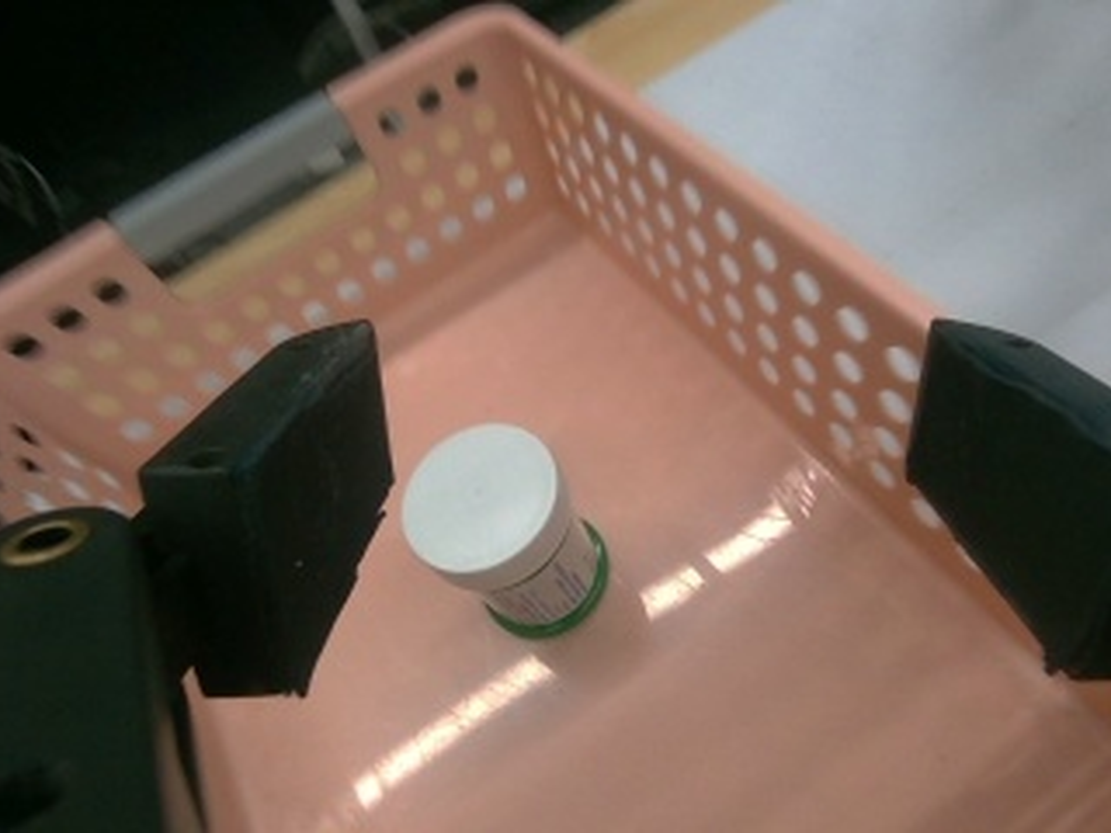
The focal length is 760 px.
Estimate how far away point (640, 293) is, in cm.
27.5
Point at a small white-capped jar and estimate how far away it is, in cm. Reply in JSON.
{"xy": [501, 536], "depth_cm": 17.4}
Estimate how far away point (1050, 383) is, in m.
0.09
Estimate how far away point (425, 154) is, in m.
0.26
